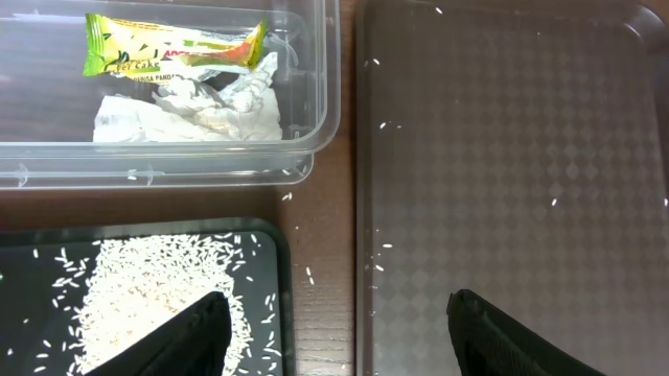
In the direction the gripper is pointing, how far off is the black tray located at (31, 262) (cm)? 11 cm
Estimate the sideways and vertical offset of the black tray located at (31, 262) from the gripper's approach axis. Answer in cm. 21 cm left and 7 cm down
